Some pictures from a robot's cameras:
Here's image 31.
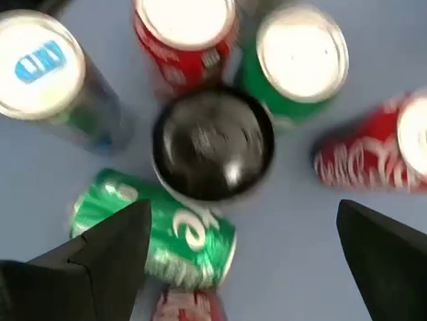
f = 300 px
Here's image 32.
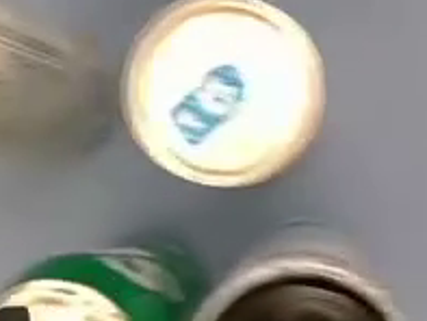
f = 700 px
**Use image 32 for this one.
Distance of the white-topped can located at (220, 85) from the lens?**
I'd estimate 19.5 centimeters.

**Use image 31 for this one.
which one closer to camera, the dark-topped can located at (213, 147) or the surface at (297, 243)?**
Pretty sure it's the dark-topped can located at (213, 147).

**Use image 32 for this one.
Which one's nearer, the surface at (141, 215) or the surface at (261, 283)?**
That would be the surface at (261, 283).

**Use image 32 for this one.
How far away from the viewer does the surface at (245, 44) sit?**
About 19.4 centimeters from the camera.

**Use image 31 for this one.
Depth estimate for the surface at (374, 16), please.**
The depth is 31.7 centimeters.

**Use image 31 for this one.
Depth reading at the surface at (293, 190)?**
28.5 centimeters from the camera.

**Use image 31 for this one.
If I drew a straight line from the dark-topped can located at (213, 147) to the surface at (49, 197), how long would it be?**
My estimate is 19.6 centimeters.

